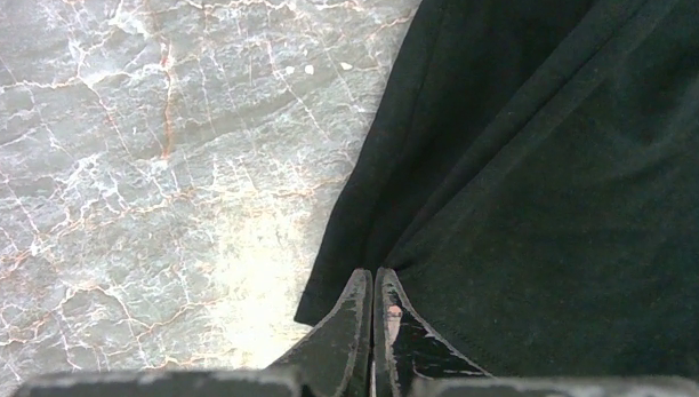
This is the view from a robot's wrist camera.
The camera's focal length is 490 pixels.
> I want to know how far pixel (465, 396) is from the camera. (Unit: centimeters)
About 3.2cm.
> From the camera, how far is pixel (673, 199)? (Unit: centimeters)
About 17.7cm.
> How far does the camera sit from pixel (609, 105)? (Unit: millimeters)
About 177mm.
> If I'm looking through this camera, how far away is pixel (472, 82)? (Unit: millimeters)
About 182mm.
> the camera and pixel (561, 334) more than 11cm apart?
Yes.
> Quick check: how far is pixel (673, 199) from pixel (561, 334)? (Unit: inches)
About 2.6in.
